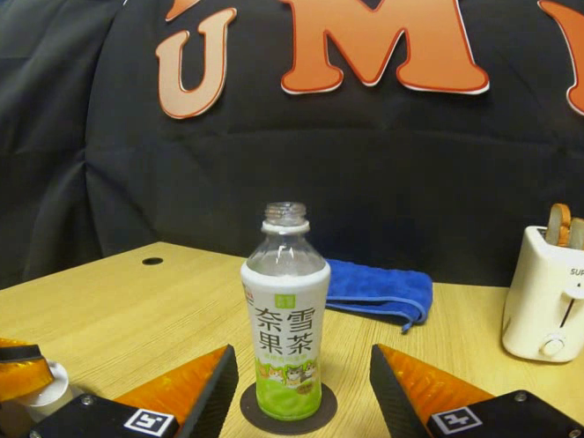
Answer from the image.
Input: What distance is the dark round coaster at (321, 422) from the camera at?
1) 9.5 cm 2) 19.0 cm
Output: 2
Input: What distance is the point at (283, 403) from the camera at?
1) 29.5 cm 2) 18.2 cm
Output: 2
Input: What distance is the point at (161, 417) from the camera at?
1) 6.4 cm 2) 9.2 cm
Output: 1
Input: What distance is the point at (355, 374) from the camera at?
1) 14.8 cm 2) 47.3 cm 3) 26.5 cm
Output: 3
